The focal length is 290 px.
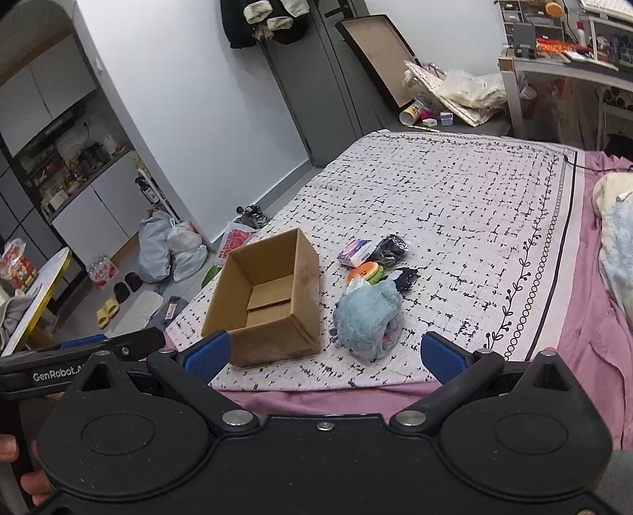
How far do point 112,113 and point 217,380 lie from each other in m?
2.82

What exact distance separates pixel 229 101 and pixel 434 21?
45.40 inches

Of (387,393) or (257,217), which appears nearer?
(387,393)

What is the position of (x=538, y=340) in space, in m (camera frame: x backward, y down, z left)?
(-0.300, 0.101, -0.276)

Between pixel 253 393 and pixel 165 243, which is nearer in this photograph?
pixel 253 393

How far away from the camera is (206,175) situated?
147.7cm

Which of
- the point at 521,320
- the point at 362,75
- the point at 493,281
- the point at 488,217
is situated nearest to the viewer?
the point at 521,320

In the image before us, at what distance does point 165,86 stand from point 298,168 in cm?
105.3

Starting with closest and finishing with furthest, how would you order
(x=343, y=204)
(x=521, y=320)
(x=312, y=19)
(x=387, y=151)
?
1. (x=521, y=320)
2. (x=343, y=204)
3. (x=387, y=151)
4. (x=312, y=19)

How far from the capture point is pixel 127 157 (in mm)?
2006

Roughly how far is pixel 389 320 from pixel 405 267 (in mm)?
114

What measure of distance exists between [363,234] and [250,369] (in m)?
0.33

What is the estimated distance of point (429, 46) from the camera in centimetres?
95.4

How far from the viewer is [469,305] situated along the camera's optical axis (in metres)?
0.37

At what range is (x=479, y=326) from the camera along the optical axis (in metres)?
0.34

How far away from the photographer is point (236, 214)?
169.0 cm

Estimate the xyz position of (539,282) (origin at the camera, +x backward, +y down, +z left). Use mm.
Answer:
(-348, 30, -312)

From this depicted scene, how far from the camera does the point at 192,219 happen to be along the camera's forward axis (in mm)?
1509

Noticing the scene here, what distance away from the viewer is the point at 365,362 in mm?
377

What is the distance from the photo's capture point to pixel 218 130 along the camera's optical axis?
1445 millimetres

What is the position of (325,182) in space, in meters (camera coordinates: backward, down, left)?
(-0.773, -0.211, 0.002)

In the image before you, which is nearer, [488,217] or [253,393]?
[253,393]

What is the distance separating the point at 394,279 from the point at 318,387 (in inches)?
7.53
